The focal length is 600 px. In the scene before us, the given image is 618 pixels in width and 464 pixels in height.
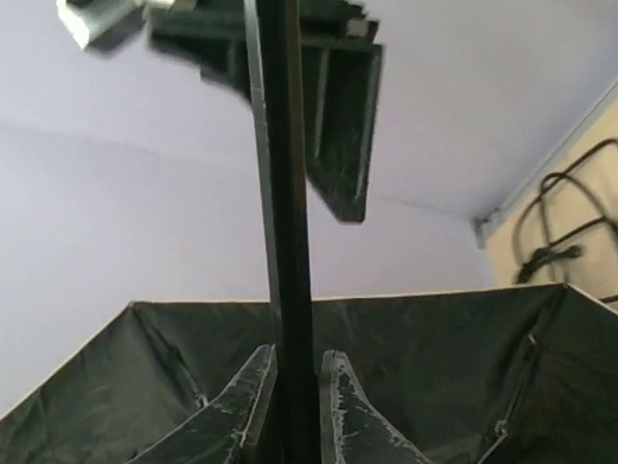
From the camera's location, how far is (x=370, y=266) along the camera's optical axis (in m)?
0.872

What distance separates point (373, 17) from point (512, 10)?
0.537 feet

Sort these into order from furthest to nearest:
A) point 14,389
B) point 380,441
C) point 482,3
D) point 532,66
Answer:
point 532,66 → point 482,3 → point 14,389 → point 380,441

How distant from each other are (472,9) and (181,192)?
43.4 centimetres

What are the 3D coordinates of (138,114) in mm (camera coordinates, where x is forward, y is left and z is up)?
(808, 223, 152)

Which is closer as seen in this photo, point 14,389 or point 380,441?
point 380,441

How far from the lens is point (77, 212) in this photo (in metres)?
0.748

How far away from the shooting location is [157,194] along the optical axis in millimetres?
808

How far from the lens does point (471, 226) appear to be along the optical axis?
3.268ft

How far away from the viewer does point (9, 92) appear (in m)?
0.786

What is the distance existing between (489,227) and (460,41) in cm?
32.9

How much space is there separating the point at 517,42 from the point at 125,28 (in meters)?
0.570

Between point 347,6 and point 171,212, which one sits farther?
point 171,212

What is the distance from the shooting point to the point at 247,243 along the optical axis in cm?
80.6

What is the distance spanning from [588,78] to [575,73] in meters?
0.022

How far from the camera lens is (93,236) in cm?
73.4

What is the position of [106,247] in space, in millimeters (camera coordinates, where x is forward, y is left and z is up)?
(730, 242, -19)

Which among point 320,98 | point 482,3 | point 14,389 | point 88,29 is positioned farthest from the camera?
point 482,3

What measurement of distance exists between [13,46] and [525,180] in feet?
2.353

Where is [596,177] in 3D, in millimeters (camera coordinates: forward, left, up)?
(723, -352, 66)

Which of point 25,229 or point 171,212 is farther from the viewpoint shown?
point 171,212

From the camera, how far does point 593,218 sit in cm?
71.4

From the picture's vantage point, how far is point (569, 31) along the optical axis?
72.9 cm
